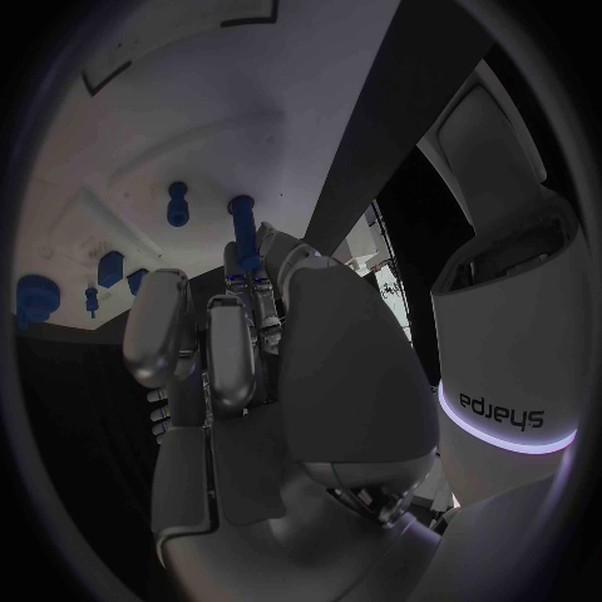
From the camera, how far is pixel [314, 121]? 0.086m.
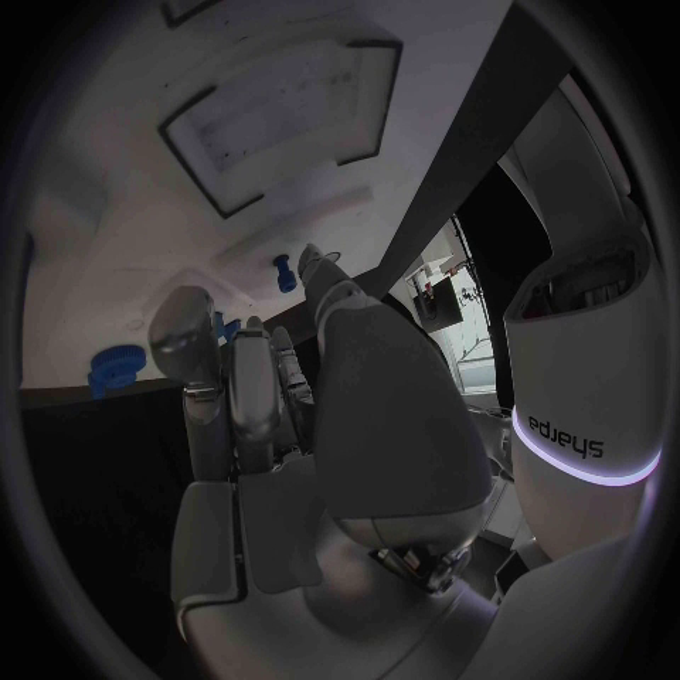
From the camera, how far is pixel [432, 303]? 1.699m.
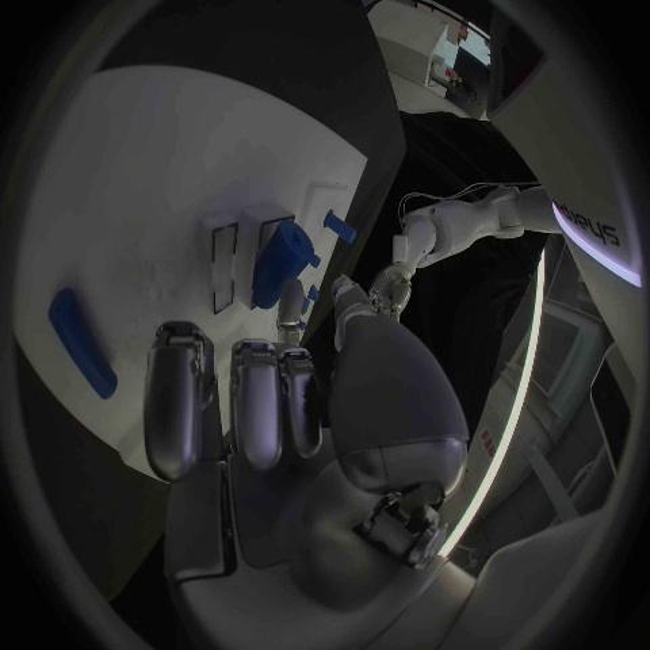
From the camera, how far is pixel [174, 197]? 0.065m.
